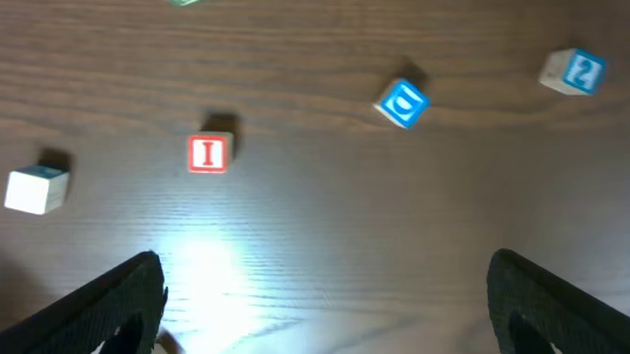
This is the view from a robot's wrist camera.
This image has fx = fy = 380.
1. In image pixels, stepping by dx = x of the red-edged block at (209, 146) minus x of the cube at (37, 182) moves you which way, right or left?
right
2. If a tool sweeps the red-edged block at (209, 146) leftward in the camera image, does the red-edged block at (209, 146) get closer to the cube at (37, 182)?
yes
